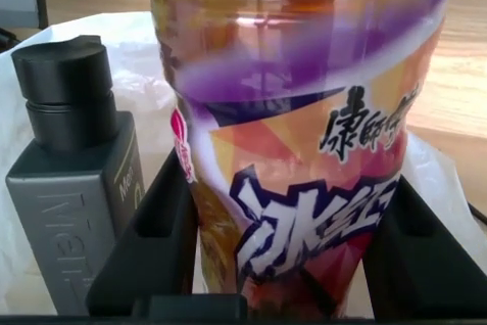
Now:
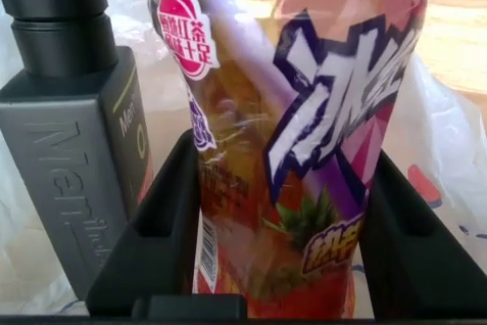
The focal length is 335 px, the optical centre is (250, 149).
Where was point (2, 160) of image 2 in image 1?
[6, 212]
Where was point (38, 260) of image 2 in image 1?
[34, 306]
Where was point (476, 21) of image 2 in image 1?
[455, 69]
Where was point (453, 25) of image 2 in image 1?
[434, 71]
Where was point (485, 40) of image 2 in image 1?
[464, 86]
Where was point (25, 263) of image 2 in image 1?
[21, 310]
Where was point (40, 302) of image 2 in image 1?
out of view
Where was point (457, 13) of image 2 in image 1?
[437, 61]
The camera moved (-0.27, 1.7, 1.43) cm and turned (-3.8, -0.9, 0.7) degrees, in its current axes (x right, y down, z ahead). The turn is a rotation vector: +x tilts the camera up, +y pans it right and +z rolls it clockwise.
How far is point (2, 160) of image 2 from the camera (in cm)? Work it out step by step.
Match in image 1: (6, 212)
Lens distortion: small
Without the rotation = (6, 212) rotated by (3.8, 0.9, -0.7) degrees = (17, 192)
Disparity in y = 192 - 160 = 32 px
Pixels from centre = 192 - 149 = 43 px
Depth = (focal length · move down - pixels from centre · move ahead) / disparity = (335 · 1.7 - 43 · 1.43) / 32 = (569.5 - 61.49) / 32 = 508.01 / 32 = 15.9 cm
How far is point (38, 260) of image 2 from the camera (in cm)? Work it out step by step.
Match in image 1: (34, 306)
Lens distortion: small
Without the rotation = (34, 306) rotated by (3.8, 0.9, -0.7) degrees = (49, 281)
Disparity in y = 281 - 260 = 21 px
Pixels from centre = 281 - 149 = 132 px
Depth = (focal length · move down - pixels from centre · move ahead) / disparity = (335 · 1.7 - 132 · 1.43) / 21 = (569.5 - 188.76) / 21 = 380.74 / 21 = 18.1 cm
